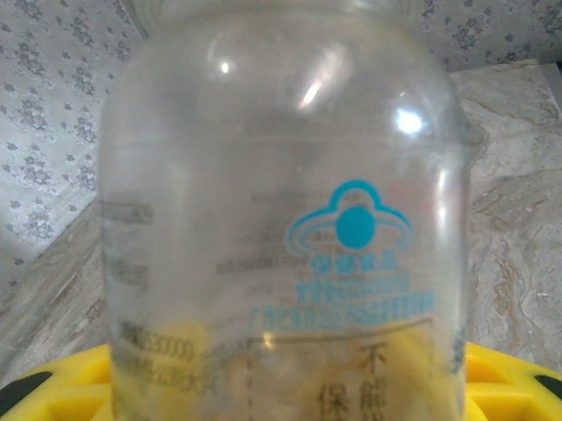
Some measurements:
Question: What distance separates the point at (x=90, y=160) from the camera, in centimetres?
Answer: Maybe 62.1 cm.

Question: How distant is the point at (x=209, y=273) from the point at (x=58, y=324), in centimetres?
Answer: roughly 47.1 cm

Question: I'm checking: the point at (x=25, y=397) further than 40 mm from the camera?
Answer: yes

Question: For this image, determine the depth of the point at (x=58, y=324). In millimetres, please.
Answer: 409 mm, roughly.

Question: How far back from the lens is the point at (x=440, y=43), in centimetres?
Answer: About 56.8 cm from the camera.

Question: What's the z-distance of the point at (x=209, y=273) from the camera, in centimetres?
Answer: Roughly 4.0 cm.

